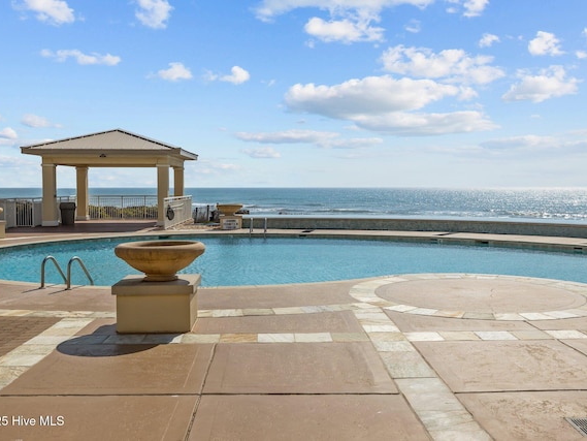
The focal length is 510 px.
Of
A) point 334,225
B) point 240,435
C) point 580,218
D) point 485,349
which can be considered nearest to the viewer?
point 240,435

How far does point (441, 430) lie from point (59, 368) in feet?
11.2

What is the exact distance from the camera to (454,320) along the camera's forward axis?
21.4 feet

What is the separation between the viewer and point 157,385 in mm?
4293

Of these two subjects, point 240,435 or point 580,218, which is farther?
point 580,218

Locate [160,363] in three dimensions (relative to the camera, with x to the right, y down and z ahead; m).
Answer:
(-1.28, 1.37, 4.87)

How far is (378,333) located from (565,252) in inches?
482

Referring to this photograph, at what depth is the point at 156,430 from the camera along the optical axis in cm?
350

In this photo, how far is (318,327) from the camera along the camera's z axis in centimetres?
614

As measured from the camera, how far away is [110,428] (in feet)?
11.6

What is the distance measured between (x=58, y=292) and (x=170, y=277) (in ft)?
10.8

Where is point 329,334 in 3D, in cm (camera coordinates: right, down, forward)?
(42, 132, 587)

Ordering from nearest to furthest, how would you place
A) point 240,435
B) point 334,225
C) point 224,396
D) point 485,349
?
1. point 240,435
2. point 224,396
3. point 485,349
4. point 334,225

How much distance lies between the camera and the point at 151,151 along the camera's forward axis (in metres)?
20.6

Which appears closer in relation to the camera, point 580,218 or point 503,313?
point 503,313

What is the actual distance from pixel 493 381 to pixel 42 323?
17.1 ft

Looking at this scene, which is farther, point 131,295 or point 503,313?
point 503,313

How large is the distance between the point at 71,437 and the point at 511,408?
3.20 metres

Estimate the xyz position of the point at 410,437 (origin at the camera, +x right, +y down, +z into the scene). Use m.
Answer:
(0.79, 1.48, 3.43)

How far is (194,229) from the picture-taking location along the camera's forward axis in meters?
20.2

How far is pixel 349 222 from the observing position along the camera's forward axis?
21517mm

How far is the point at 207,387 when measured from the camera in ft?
14.0

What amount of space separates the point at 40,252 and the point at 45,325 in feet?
31.4
